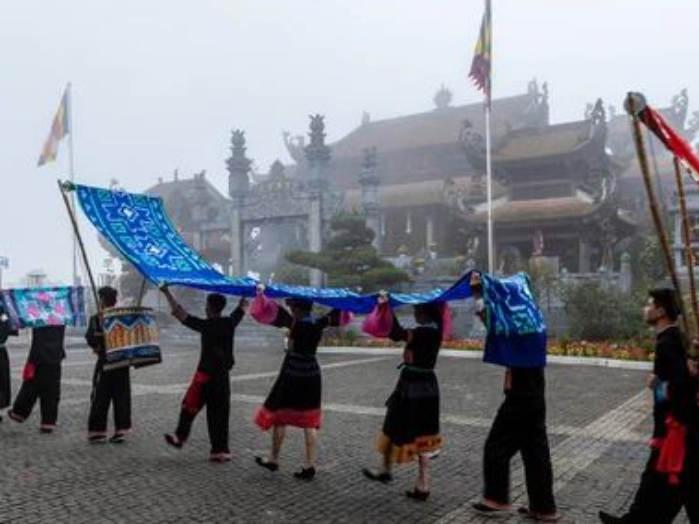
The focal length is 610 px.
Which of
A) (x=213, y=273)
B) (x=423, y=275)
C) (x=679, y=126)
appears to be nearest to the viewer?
(x=213, y=273)

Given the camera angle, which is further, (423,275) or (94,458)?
(423,275)

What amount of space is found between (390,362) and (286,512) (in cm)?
1230

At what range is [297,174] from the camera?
4792 centimetres

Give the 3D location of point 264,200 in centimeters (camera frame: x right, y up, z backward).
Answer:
(-469, 343, -3479)

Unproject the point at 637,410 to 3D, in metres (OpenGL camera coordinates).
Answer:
(4.42, -2.28, -9.05)

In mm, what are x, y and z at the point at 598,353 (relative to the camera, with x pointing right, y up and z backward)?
(6720, -2460, -16002)

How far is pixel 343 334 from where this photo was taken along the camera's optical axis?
22.6 meters

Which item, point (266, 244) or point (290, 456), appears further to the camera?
point (266, 244)

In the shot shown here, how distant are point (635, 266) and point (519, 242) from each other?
5.72m

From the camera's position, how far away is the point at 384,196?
125 ft

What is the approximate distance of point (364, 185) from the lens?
31.4 metres

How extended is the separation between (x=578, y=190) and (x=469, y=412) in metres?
21.5

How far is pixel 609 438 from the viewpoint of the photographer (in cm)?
728

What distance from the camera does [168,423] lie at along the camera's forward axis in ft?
28.5

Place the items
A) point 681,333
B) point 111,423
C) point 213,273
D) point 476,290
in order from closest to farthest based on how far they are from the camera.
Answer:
point 681,333
point 476,290
point 213,273
point 111,423

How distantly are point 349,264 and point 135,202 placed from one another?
53.6 ft

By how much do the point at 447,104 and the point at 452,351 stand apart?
113 ft

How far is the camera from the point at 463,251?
31.7 metres

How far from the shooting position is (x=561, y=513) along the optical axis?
15.4ft

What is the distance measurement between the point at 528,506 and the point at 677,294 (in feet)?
7.37

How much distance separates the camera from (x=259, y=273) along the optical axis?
4137cm
